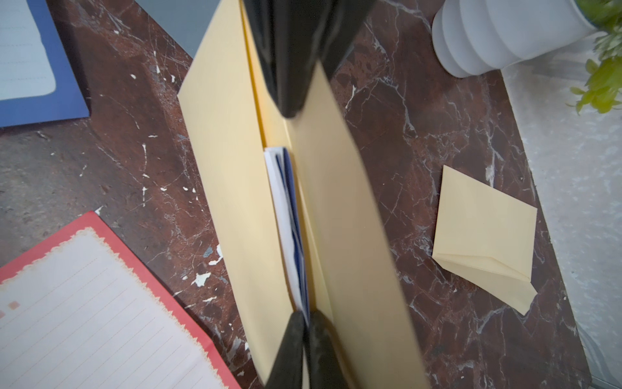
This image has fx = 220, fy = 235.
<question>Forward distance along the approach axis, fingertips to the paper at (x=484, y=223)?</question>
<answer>19.4 centimeters</answer>
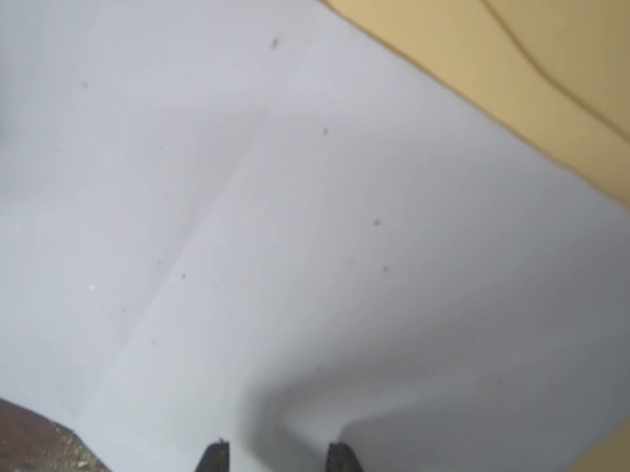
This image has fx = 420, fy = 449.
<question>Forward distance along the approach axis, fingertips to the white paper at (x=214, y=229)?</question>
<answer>2.3 centimeters</answer>
